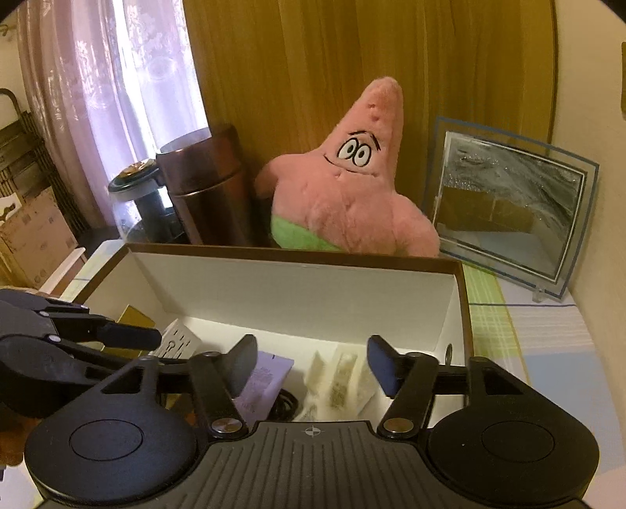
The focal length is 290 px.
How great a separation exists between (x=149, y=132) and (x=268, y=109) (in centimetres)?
122.8

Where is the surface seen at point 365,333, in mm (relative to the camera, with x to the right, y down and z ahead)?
(50, 57, 271)

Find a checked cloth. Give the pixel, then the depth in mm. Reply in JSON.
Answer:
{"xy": [528, 345], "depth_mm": 249}

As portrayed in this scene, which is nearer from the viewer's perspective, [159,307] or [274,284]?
[274,284]

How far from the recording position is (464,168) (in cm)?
30.7

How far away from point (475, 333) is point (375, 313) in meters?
0.127

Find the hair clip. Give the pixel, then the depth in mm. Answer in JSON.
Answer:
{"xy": [344, 376], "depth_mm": 259}

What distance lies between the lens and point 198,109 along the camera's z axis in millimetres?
1115

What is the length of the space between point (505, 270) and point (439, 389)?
31.2 centimetres

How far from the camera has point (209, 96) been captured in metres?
0.333

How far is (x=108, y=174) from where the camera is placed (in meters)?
1.342

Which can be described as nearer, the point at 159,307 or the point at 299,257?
the point at 299,257

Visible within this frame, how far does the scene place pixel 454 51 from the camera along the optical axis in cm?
25.3

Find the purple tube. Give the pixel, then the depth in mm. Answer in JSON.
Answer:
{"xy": [266, 384], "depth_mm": 228}

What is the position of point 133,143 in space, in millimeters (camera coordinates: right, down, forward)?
(-924, -665, 1196)

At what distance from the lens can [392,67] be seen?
28.5cm

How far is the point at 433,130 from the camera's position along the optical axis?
1.046 ft

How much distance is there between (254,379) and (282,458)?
20.0 centimetres

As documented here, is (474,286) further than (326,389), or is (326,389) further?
(474,286)

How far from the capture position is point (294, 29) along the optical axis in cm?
26.5
